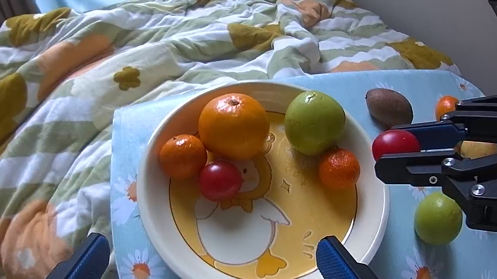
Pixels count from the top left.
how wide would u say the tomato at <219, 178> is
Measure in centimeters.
roughly 3.2 centimeters
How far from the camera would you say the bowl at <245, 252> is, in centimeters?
roughly 17.1 centimeters
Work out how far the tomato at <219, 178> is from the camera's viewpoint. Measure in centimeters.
roughly 17.8 centimeters
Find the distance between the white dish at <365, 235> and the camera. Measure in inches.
roughly 5.9 inches
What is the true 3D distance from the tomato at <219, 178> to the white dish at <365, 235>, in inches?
roughly 4.7 inches
